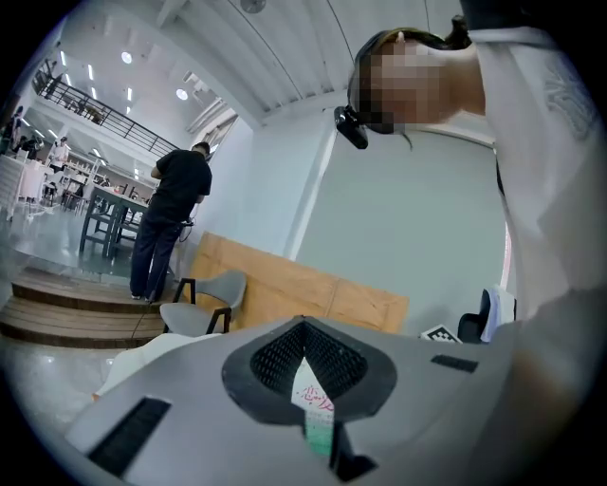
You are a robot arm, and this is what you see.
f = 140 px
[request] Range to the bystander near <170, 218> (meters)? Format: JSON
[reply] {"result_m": 0.98}
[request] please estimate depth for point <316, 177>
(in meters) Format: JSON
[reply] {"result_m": 1.25}
